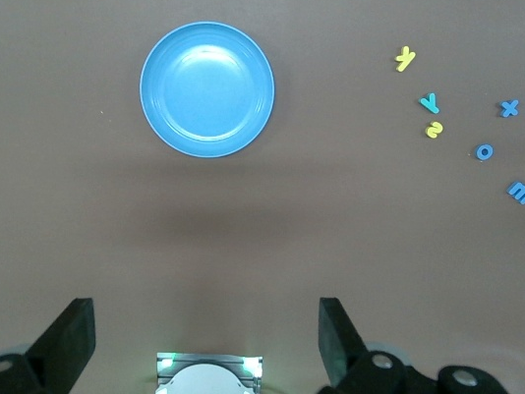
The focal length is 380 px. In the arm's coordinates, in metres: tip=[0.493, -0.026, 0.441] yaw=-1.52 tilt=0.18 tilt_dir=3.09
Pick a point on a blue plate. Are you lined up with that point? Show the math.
Blue plate: pixel (205, 84)
Spot straight below the gripper: (229, 126)
Offset right in the image ≈ -0.035 m
Offset up in the image ≈ 0.066 m
Image right, in the arm's axes = (cos(yaw), sin(yaw)) = (cos(-1.52), sin(-1.52)) = (0.051, -0.999)
Image up, in the arm's axes = (-sin(yaw), cos(yaw)) = (0.999, 0.051)
Move = offset right × image right + offset up × image up = -0.035 × (0.051, -0.999) + 0.066 × (0.999, 0.051) = (0.064, 0.038) m
Target = tip + move = (0.493, -0.026) + (0.064, 0.038) = (0.557, 0.012) m
Length of the move = √(0.064² + 0.038²) = 0.074 m
Lined up (within 0.02 m)? 0.074 ≥ 0.02, so no
